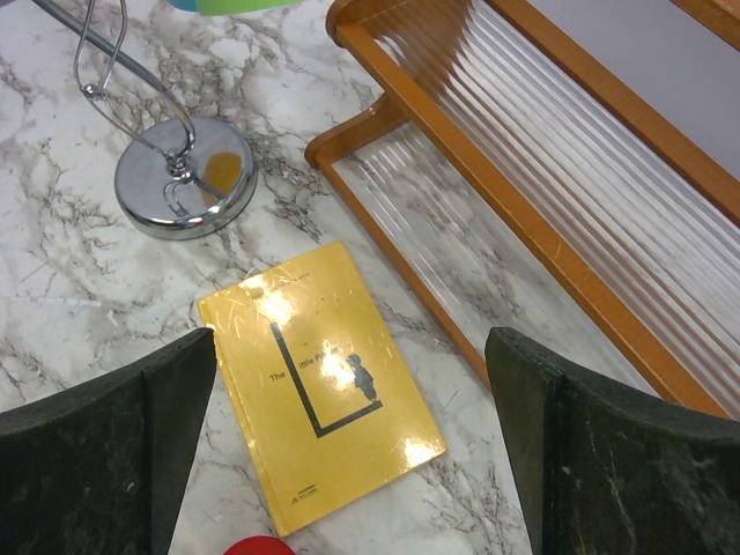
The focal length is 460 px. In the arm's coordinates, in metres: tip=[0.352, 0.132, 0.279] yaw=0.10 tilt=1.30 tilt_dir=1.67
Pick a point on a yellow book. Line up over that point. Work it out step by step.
Yellow book: at (332, 413)
Spot straight below the gripper: (360, 425)
Gap right in the image ≈ -0.023 m
Gap up in the image ≈ 0.010 m
Image right, in the arm's axes = (cos(yaw), sin(yaw)) = (cos(0.10), sin(0.10)) = (0.995, 0.100)
Image up, in the arm's axes = (-sin(yaw), cos(yaw)) = (-0.100, 0.995)
Move = gap right × image right + gap up × image up = -0.023 × (0.995, 0.100) + 0.010 × (-0.100, 0.995) = (-0.024, 0.008) m
Goal = tip + move = (0.352, 0.132) + (-0.024, 0.008) = (0.328, 0.140) m
Length of the move = √((-0.024)² + 0.008²) = 0.025 m
Already lined up (within 0.02 m)? 0.025 ≥ 0.02, so no
